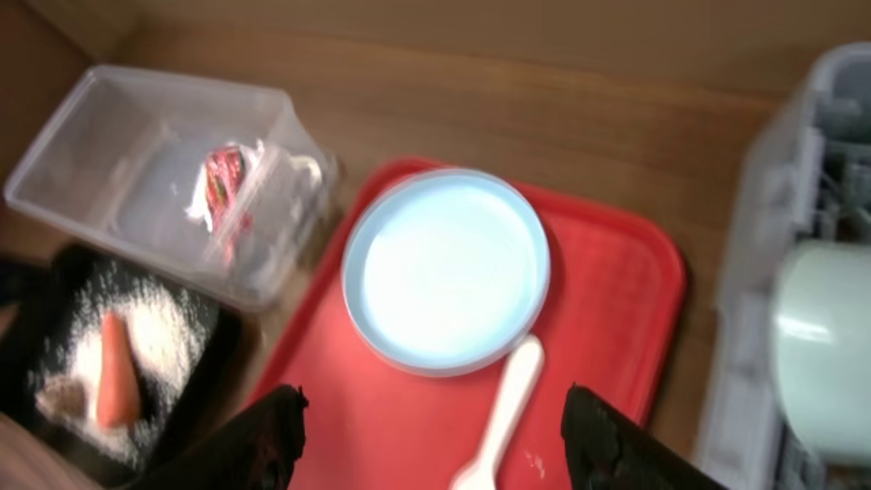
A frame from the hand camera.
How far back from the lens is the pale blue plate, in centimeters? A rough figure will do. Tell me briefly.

40 centimetres, roughly.

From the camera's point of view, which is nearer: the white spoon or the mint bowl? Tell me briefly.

The nearer one is the mint bowl.

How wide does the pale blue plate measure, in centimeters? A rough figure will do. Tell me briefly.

Close to 18 centimetres.

